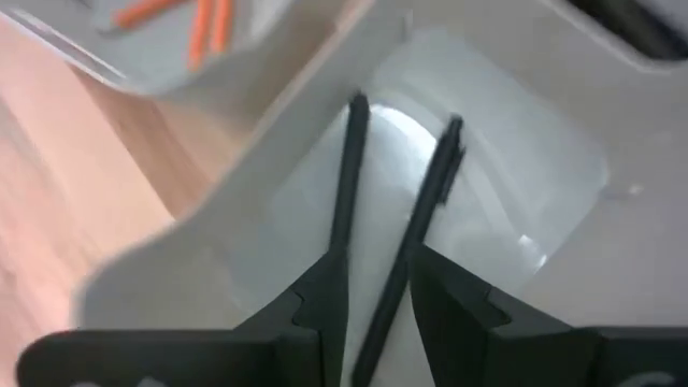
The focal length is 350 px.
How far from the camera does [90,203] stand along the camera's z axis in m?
0.19

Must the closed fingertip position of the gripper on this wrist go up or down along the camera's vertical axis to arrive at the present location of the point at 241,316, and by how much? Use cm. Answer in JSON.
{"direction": "down", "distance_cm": 4.4}

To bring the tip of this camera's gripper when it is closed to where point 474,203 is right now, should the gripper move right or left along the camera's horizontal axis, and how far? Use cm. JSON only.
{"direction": "right", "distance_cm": 5.4}

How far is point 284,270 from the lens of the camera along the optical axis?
17.9 centimetres

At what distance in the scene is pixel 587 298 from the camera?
6.49 inches

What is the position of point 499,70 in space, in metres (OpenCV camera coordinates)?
(0.078, -0.063, 0.175)

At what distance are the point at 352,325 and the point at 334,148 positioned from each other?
89 mm

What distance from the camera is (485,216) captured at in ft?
0.56

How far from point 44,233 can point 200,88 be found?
4.72 inches

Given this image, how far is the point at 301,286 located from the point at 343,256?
0.02 metres

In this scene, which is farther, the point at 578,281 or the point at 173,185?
the point at 173,185

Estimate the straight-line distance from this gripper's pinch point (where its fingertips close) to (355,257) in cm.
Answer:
6.8

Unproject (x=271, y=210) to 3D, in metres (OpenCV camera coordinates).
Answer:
(-0.038, 0.008, 0.182)

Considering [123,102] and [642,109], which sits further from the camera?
[123,102]

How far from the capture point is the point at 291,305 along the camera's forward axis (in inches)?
2.63

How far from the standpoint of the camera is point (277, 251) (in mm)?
180

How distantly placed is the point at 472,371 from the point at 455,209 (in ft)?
0.38

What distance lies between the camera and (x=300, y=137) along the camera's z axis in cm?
17.4

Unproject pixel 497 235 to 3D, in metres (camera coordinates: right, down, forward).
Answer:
(0.075, 0.020, 0.170)

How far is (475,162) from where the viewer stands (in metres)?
0.17

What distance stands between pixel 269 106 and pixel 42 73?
13.7 cm

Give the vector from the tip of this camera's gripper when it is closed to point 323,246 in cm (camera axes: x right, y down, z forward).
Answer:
(-2.2, 0.7, 6.9)

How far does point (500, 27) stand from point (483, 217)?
0.10 m

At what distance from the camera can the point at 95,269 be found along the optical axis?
0.622ft

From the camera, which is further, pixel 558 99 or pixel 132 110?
pixel 132 110
